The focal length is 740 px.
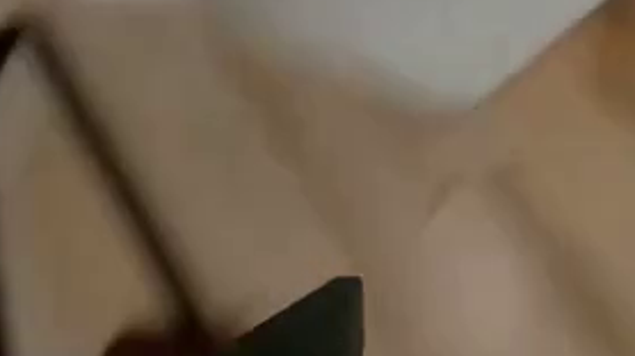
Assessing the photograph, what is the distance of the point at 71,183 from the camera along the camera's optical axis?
1.319 feet

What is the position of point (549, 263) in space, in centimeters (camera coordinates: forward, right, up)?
(30.4, 9.8, -3.6)

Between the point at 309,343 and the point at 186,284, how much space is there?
0.971ft

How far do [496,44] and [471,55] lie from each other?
12 mm

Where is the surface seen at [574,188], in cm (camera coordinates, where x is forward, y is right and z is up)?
(30.2, 10.8, -0.4)

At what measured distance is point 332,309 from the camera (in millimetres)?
92

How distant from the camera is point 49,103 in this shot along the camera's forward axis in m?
0.414

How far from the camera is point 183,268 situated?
0.372m

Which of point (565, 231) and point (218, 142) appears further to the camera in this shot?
point (218, 142)

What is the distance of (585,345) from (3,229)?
0.972 feet

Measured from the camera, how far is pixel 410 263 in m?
0.328

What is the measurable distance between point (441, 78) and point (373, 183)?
0.056 m

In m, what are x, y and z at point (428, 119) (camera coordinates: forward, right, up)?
(0.331, 0.050, 0.026)

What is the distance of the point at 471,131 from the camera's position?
1.056 ft

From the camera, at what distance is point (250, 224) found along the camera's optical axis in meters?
0.360

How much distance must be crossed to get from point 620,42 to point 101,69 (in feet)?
0.838

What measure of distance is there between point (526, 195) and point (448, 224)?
3.6 cm

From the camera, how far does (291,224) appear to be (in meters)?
0.351

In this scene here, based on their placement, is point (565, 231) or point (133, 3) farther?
point (133, 3)

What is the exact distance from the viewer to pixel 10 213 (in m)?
0.416
